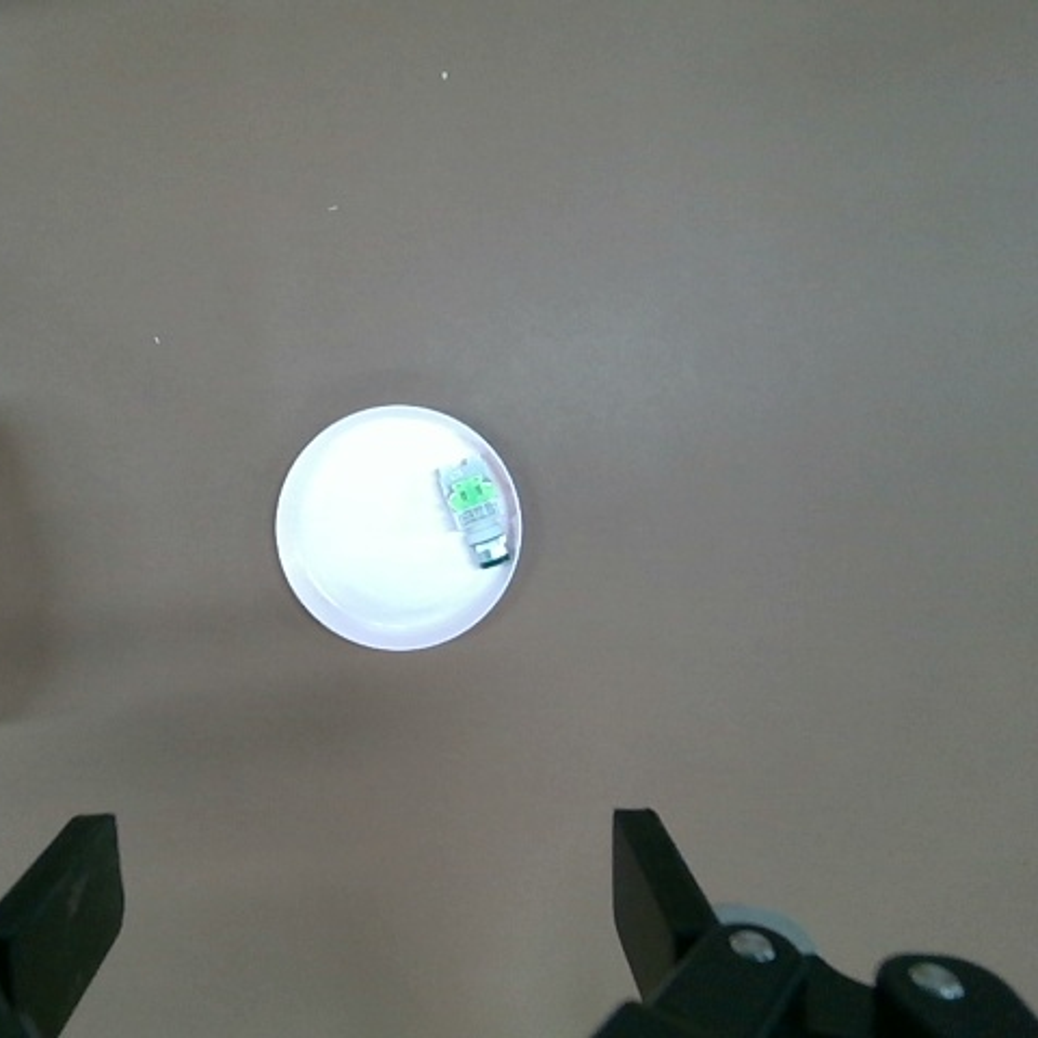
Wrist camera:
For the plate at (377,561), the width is 18.5 cm.
